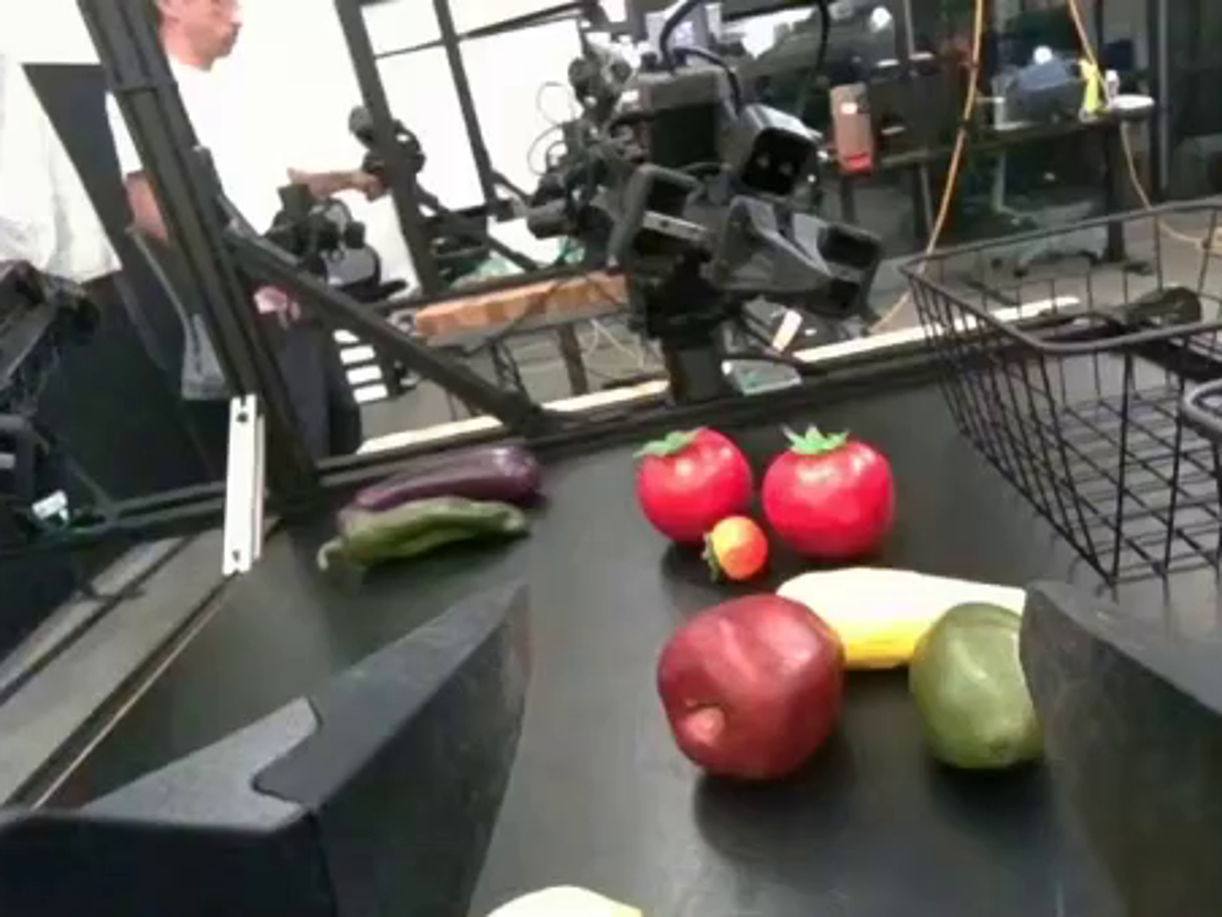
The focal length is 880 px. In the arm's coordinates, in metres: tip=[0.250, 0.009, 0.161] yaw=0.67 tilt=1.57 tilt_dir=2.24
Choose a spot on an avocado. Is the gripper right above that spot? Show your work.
Avocado: at (969, 677)
Where the gripper would land: below the picture
Gap right in the picture ~ 0.054 m
Gap up in the picture ~ 0.164 m
Picture right, in the arm's axes = (cos(yaw), sin(yaw)) = (cos(0.67), sin(0.67)) = (0.784, 0.621)
Picture up, in the arm's axes = (-sin(yaw), cos(yaw)) = (-0.621, 0.784)
Move = gap right * picture right + gap up * picture up = 0.054 * (0.784, 0.621) + 0.164 * (-0.621, 0.784) = (-0.060, 0.162) m
Target = tip + move = (0.250, 0.009) + (-0.060, 0.162) = (0.190, 0.171) m
Distance to move = sqrt((-0.060)**2 + 0.162**2) = 0.173 m
Lined up (within 0.02 m)? 0.173 >= 0.02, so no
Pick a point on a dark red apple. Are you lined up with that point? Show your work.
Dark red apple: at (752, 661)
Where the gripper would land: below the picture
Gap right in the picture ~ -0.019 m
Gap up in the picture ~ 0.176 m
Picture right, in the arm's axes = (cos(yaw), sin(yaw)) = (cos(0.67), sin(0.67)) = (0.784, 0.621)
Picture up, in the arm's axes = (-sin(yaw), cos(yaw)) = (-0.621, 0.784)
Move = gap right * picture right + gap up * picture up = -0.019 * (0.784, 0.621) + 0.176 * (-0.621, 0.784) = (-0.124, 0.126) m
Target = tip + move = (0.250, 0.009) + (-0.124, 0.126) = (0.126, 0.135) m
Distance to move = sqrt((-0.124)**2 + 0.126**2) = 0.177 m
Lined up (within 0.02 m)? 0.177 >= 0.02, so no
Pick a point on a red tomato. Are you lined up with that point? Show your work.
Red tomato: at (831, 477)
Where the gripper would land: below the picture
Gap right in the picture ~ 0.028 m
Gap up in the picture ~ 0.332 m
Picture right, in the arm's axes = (cos(yaw), sin(yaw)) = (cos(0.67), sin(0.67)) = (0.784, 0.621)
Picture up, in the arm's axes = (-sin(yaw), cos(yaw)) = (-0.621, 0.784)
Move = gap right * picture right + gap up * picture up = 0.028 * (0.784, 0.621) + 0.332 * (-0.621, 0.784) = (-0.184, 0.278) m
Target = tip + move = (0.250, 0.009) + (-0.184, 0.278) = (0.066, 0.287) m
Distance to move = sqrt((-0.184)**2 + 0.278**2) = 0.333 m
Lined up (within 0.02 m)? 0.333 >= 0.02, so no
